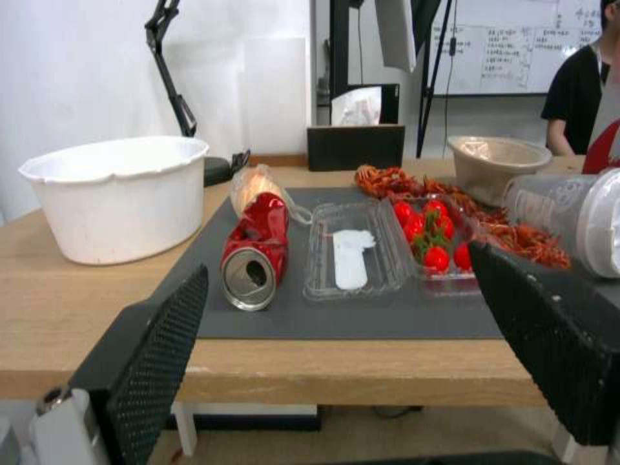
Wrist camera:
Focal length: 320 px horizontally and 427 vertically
- breadth of the crushed red can @ 255,257 (centimetres): 6.4
- the crushed red can @ 255,257 length estimate (centimetres): 13.4
- real distance the bowl @ 121,201 to the white lid @ 599,215 (centimetres): 52.1
